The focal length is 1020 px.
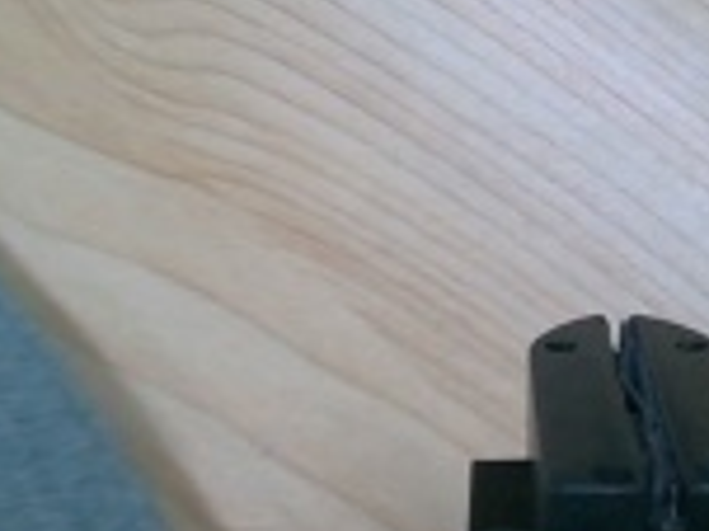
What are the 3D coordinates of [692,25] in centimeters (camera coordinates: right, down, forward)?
(5.7, -4.1, 16.8)

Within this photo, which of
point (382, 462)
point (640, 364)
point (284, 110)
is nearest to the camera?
point (640, 364)

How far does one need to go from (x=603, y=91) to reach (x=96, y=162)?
8.8cm

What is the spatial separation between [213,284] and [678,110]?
8.2 cm

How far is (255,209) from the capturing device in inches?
6.96

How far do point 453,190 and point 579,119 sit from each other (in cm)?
2.4

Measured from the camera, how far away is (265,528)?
15.8 cm

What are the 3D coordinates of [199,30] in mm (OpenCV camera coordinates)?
(-26, -41, 192)

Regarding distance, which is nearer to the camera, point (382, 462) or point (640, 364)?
point (640, 364)

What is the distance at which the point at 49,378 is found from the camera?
0.17 metres

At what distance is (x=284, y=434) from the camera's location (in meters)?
0.16

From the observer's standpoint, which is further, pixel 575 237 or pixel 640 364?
pixel 575 237

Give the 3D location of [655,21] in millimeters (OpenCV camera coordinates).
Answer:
(51, -42, 170)

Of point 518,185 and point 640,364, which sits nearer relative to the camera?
point 640,364

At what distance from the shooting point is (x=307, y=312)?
0.17 m

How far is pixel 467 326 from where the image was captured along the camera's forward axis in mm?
161

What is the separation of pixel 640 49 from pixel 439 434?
0.07m

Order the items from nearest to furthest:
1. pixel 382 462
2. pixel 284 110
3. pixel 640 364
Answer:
pixel 640 364 < pixel 382 462 < pixel 284 110

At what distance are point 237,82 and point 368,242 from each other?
0.129ft

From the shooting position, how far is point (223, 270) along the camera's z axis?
0.572 ft

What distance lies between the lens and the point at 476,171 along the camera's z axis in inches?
6.66

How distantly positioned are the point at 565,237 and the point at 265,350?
0.05 meters

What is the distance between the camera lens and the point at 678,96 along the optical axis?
16.5 cm
